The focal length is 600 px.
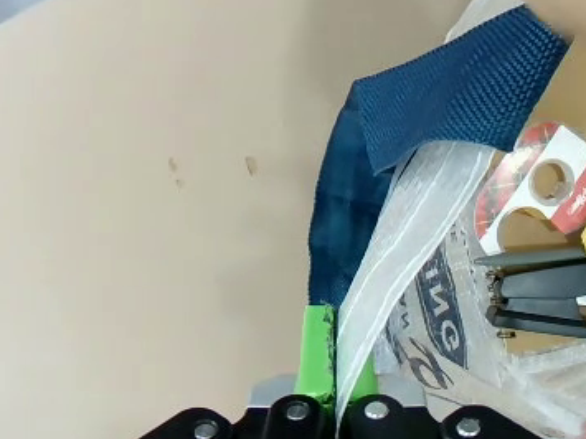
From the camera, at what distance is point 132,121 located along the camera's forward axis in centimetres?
43.5

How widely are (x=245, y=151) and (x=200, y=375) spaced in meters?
0.168

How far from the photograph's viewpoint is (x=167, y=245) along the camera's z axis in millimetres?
432

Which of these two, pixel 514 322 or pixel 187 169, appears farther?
pixel 187 169

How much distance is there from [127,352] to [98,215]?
0.107 meters

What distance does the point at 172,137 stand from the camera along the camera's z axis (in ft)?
1.405

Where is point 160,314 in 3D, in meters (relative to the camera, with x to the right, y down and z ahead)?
(-0.098, 0.071, 0.435)

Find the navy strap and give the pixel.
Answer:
[454,96]

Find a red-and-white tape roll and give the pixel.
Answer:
(542,184)

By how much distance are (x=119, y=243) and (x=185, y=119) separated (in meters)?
0.106

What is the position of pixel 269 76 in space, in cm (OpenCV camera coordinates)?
(-1.7, -10.0, 41.1)

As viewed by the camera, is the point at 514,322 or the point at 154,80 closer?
the point at 514,322

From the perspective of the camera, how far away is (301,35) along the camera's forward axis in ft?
1.330

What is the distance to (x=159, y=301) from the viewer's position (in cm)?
43.5

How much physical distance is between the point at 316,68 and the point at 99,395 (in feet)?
0.991

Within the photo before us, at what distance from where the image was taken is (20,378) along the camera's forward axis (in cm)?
46.6

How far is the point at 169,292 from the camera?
0.433 metres

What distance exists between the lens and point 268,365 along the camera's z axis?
42.0 cm

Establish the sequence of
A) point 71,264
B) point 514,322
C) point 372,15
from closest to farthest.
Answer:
point 514,322 < point 372,15 < point 71,264
